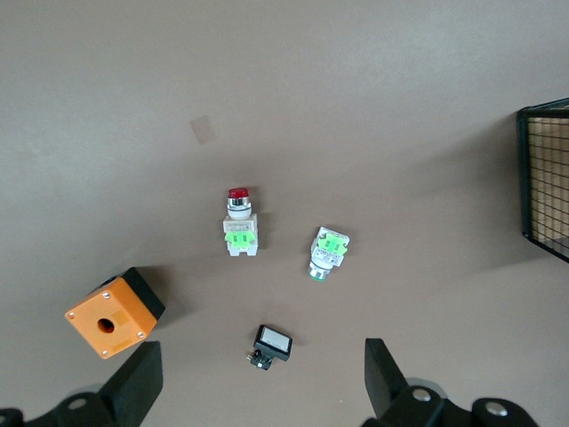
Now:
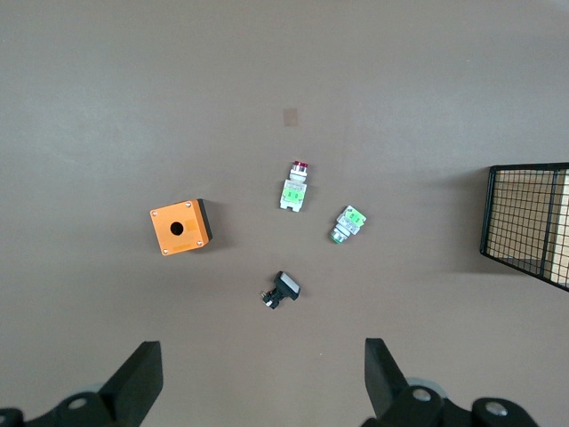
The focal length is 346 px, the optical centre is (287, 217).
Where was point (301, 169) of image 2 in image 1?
[239, 202]
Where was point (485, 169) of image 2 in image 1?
[510, 117]
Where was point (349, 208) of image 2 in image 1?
[322, 233]
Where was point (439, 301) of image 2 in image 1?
[478, 309]
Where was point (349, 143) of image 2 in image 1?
[297, 140]
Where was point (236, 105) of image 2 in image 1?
[126, 135]
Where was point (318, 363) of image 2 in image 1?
[341, 410]
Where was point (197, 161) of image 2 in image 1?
[108, 223]
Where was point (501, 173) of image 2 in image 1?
[536, 120]
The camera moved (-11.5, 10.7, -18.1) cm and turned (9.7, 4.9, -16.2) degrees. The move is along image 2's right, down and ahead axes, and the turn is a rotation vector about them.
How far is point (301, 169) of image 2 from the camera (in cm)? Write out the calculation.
In image 1: (239, 202)
Lens distortion: small
Corrected for the turn = (239, 202) rotated by (-9.7, -4.9, 16.2) degrees = (206, 243)
Disparity in x = 206 − 301 = -95 px
Pixels from centre = 206 − 287 = -81 px
Depth = (focal length × move right − pixels from centre × move ahead) ÷ disparity = (346 × (-11.5) − (-81) × (-18.1)) ÷ (-95) = (-3979 − 1466.1) ÷ (-95) = -5445.1 ÷ (-95) = 57.3 cm
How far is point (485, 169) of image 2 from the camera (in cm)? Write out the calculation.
In image 1: (510, 117)
Lens distortion: small
Corrected for the turn = (510, 117) rotated by (-9.7, -4.9, 16.2) degrees = (476, 238)
Disparity in y = 238 − 169 = 69 px
Pixels from centre = 238 − 217 = 21 px
Depth = (focal length × move down − pixels from centre × move ahead) ÷ disparity = (346 × 10.7 − 21 × (-18.1)) ÷ 69 = (3702.2 − (-380.1)) ÷ 69 = 4082.3 ÷ 69 = 59.2 cm
